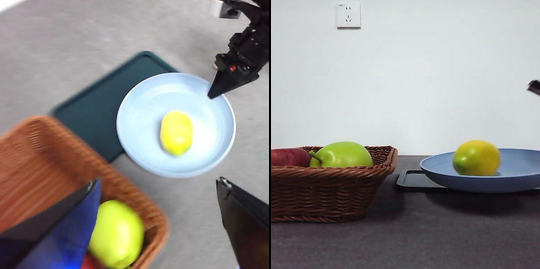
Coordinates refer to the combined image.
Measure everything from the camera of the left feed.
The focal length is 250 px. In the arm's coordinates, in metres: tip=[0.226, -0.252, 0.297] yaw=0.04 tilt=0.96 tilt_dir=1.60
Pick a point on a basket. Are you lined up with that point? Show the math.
Basket: pixel (26, 163)
Going straight down, the gripper lands at: (158, 265)
Error right in the image ≈ -0.224 m
Error up in the image ≈ 0.154 m
Image right, in the arm's axes = (cos(yaw), sin(yaw)) = (cos(0.04), sin(0.04)) = (0.999, 0.040)
Image up, in the arm's axes = (-sin(yaw), cos(yaw)) = (-0.040, 0.999)
Move = error right · image right + error up · image up = -0.224 · (0.999, 0.040) + 0.154 · (-0.040, 0.999) = (-0.230, 0.145) m
Target = tip + move = (0.226, -0.252) + (-0.230, 0.145) = (-0.004, -0.107) m
Distance to move = √((-0.230)² + 0.145²) = 0.272 m
Lined up (within 0.02 m)? 0.272 ≥ 0.02, so no
